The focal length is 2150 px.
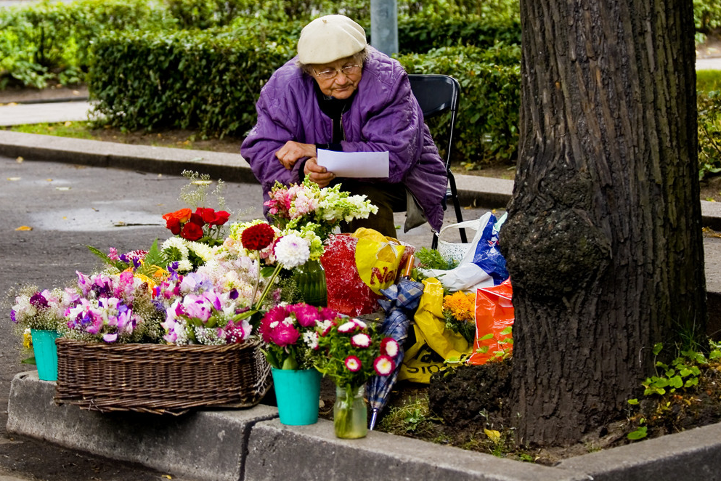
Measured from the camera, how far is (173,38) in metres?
23.3

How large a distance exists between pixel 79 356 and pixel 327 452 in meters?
1.06

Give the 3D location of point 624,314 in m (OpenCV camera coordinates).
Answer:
(0.80, 0.22, 6.53)

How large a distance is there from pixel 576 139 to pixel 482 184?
10.7 metres

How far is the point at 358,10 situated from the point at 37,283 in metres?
19.1

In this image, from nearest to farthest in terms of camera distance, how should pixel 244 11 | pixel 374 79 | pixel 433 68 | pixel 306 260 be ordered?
pixel 306 260
pixel 374 79
pixel 433 68
pixel 244 11

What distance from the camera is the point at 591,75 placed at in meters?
6.39

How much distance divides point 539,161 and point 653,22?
0.57 metres

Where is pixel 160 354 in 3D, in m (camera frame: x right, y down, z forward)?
(-0.64, 0.37, 6.93)

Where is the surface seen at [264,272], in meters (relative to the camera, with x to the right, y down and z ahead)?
(-0.36, 0.12, 8.19)

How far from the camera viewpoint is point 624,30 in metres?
6.32

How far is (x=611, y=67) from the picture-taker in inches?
250

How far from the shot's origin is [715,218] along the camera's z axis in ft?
47.0

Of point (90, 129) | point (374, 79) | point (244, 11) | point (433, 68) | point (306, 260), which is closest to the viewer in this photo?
point (306, 260)

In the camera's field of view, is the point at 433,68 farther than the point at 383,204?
Yes

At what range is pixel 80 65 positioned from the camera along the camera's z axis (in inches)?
1473

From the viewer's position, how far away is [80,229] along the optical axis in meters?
15.3

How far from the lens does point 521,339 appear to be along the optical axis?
681 cm

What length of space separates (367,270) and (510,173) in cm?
1003

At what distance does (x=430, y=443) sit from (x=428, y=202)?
4076 millimetres

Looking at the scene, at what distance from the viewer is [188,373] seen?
6.97 m

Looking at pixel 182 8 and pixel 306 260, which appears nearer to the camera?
pixel 306 260

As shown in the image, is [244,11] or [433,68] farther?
[244,11]
